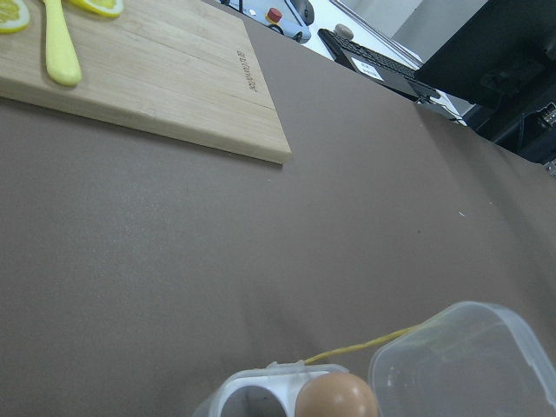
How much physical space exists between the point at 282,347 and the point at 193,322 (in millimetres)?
66

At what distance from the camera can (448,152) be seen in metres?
0.720

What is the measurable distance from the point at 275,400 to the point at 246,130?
241 millimetres

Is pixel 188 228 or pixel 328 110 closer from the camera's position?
pixel 188 228

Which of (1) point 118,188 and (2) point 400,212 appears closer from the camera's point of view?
(1) point 118,188

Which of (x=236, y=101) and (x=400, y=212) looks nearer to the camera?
(x=236, y=101)

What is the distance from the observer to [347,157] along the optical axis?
49.5 centimetres

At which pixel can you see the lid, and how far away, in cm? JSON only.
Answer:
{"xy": [469, 360], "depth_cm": 20.6}

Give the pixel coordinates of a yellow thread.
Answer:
[365,346]

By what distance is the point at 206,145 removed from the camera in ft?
1.170

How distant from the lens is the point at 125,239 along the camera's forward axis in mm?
259

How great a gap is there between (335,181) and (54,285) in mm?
303

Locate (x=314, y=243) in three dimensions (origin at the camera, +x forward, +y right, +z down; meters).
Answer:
(0.363, 0.033, 0.029)

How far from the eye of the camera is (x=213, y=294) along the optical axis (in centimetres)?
27.1

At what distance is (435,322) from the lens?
0.217m

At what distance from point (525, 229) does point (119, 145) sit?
68.3 cm

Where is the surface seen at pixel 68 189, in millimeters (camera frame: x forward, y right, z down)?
(258, -134, -13)

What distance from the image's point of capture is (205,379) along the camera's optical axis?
234 mm

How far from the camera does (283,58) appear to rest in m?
0.568
